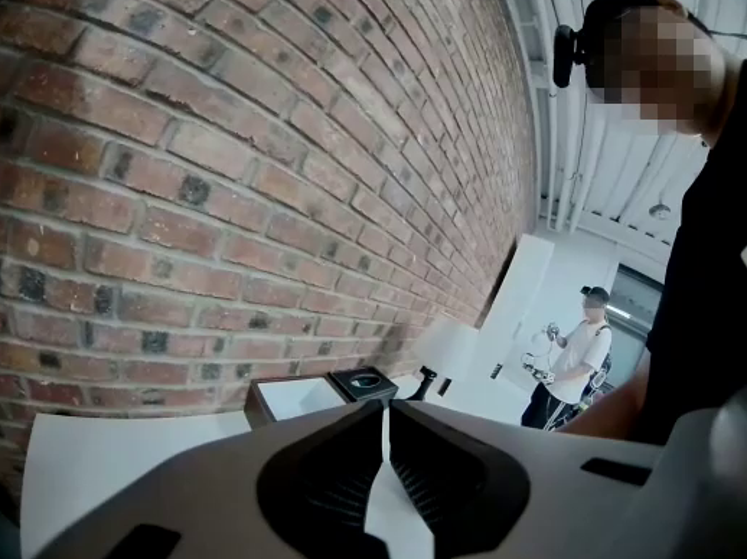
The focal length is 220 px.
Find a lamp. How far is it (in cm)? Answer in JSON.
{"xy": [444, 347], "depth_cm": 64.7}
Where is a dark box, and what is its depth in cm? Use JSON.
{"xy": [364, 382], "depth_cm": 60.3}
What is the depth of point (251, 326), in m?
0.37
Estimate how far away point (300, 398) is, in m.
0.42
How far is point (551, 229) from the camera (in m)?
2.32
